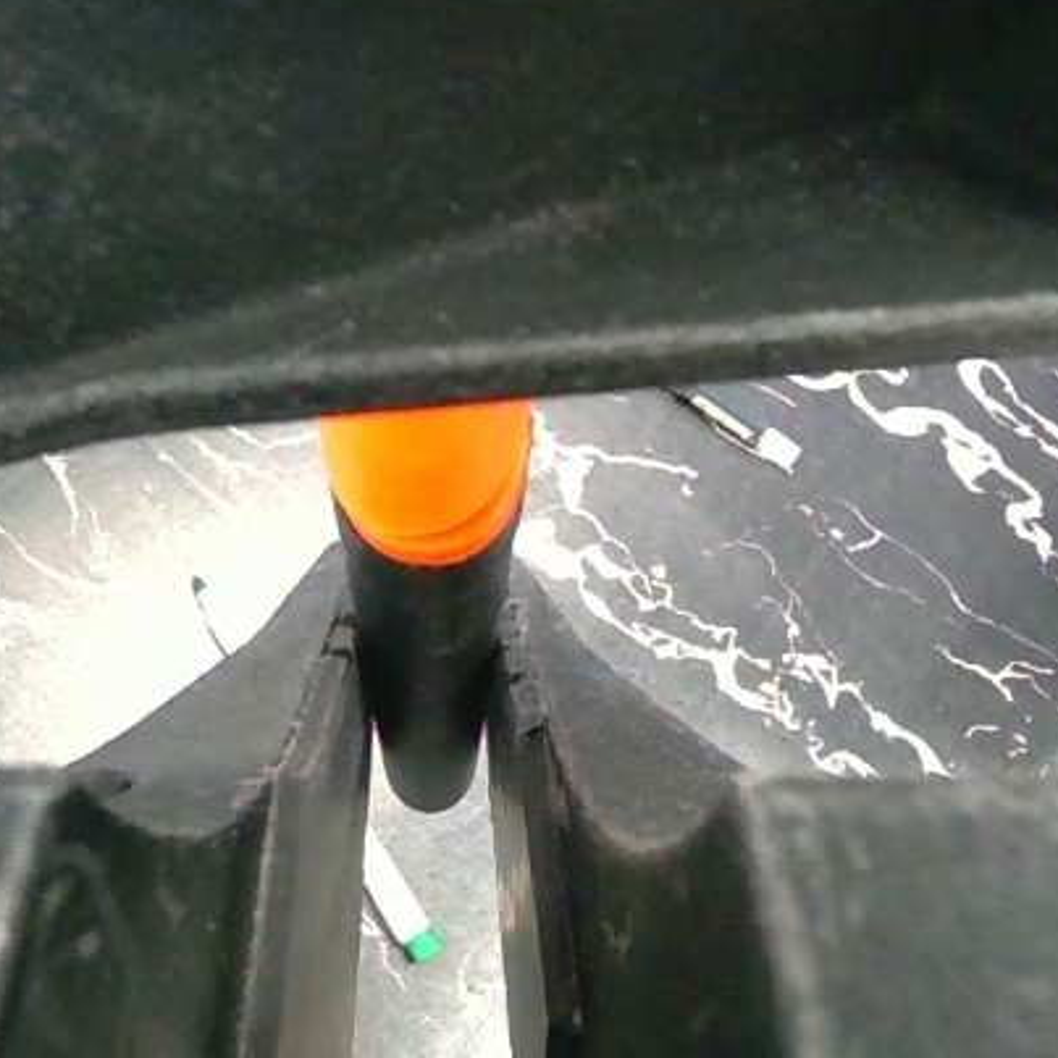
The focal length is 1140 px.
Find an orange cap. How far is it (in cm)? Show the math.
Pixel: (423, 465)
Edges: (334, 495), (525, 479)
Size in the image = sqrt((525 - 334)^2 + (495 - 479)^2) = 192 px
Physical size: about 1.5 cm
Distance from the camera = focal length * physical size / size in the image = 1140 * 1.5 / 192 = 8.9 cm
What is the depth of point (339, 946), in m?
0.09
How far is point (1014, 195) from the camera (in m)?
0.06
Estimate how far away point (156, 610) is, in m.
0.36
